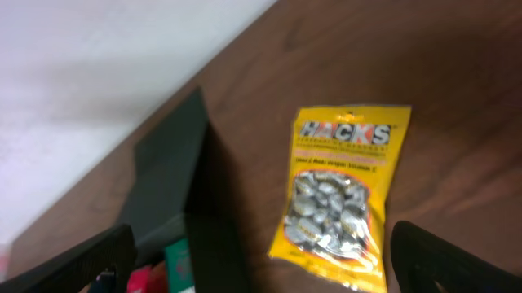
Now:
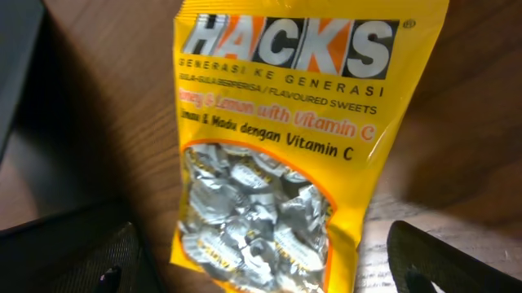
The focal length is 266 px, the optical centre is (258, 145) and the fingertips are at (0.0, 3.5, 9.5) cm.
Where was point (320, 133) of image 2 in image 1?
[362, 163]
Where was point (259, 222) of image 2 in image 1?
[333, 210]
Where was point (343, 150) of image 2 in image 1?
[372, 168]
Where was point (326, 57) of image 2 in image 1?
[364, 137]
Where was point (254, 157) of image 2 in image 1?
[332, 176]
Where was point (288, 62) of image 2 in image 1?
[348, 139]
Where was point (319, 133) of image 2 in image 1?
[362, 163]
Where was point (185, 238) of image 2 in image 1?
[287, 228]
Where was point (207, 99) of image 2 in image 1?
[311, 153]
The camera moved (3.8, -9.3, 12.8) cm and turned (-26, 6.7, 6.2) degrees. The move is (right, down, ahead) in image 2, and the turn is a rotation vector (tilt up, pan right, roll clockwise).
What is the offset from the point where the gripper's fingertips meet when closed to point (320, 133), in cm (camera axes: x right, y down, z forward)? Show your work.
Match in image 1: (362, 163)
Lens distortion: small
Corrected for the turn = (362, 163) rotated by (26, -6.7, -6.2) degrees = (329, 28)
Parallax in y = 28 − 133 = -105 px
Pixels from centre = 28 − 145 = -117 px
Depth = (focal length × move down − pixels from centre × move ahead) ÷ parallax = (266 × (-9.3) − (-117) × 12.8) ÷ (-105) = (-2473.8 − (-1497.6)) ÷ (-105) = -976.2 ÷ (-105) = 9.3 cm
Right of the camera = (x − centre x) × depth ÷ focal length = (320 − 258) × 9.3 ÷ 266 = 2.2 cm
Down from the camera = (y − centre y) × depth ÷ focal length = (133 − 145) × 9.3 ÷ 266 = -0.4 cm
Offset = (right, down, depth) − fingertips = (2.2, -0.4, 9.3) − (0.0, 3.5, 9.5) = (2.2, -3.9, -0.2) cm
Between the fingers? no
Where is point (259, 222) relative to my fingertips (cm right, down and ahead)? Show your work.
Match in image 1: (333, 210)
Lens distortion: small
Corrected for the turn = (333, 210) rotated by (26, -6.7, -6.2) degrees = (300, 80)
Parallax in y = 80 − 222 = -142 px
Pixels from centre = 80 − 145 = -65 px
Depth = (focal length × move down − pixels from centre × move ahead) ÷ parallax = (266 × (-9.3) − (-65) × 12.8) ÷ (-142) = (-2473.8 − (-832)) ÷ (-142) = -1641.8 ÷ (-142) = 11.6 cm
Right of the camera = (x − centre x) × depth ÷ focal length = (259 − 258) × 11.6 ÷ 266 = 0.0 cm
Down from the camera = (y − centre y) × depth ÷ focal length = (222 − 145) × 11.6 ÷ 266 = 3.4 cm
Offset = (right, down, depth) − fingertips = (0.0, 3.4, 11.6) − (0.0, 3.5, 9.5) = (0.0, -0.1, 2.1) cm
Between the fingers? no
